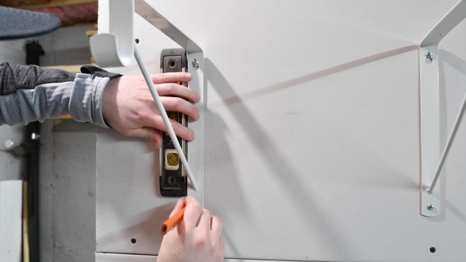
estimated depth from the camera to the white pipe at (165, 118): 62.9 centimeters
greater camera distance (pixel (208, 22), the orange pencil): Pixel (208, 22)
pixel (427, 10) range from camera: 71.2 centimeters
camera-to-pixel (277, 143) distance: 74.3 centimeters
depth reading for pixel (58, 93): 74.7 centimeters
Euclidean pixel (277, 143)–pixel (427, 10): 36.6 centimeters
